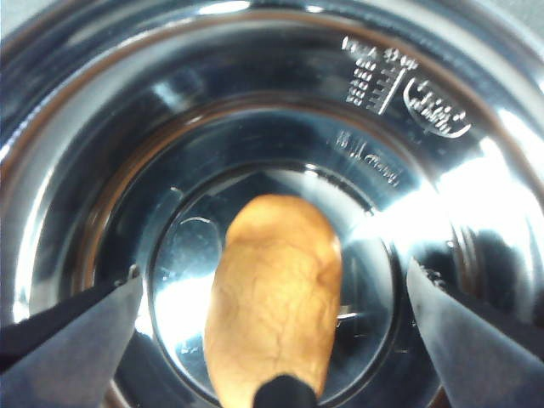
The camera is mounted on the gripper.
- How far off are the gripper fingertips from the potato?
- 3.5 centimetres
